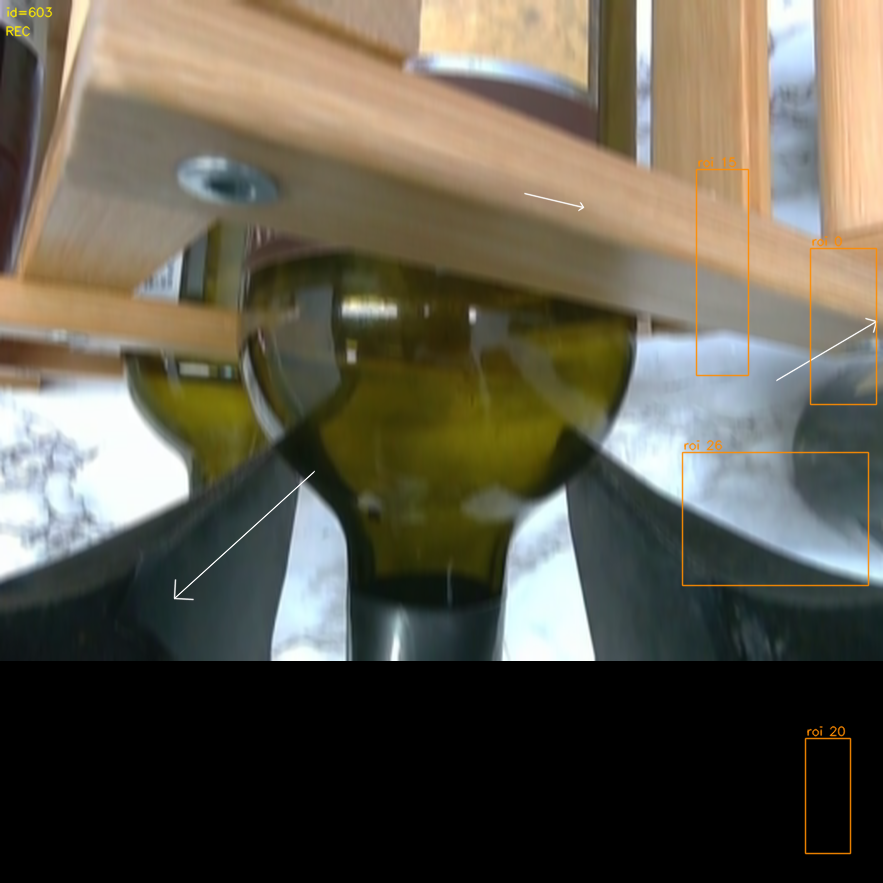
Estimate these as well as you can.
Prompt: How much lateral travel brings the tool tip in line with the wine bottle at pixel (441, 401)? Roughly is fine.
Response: 4 millimetres to the right

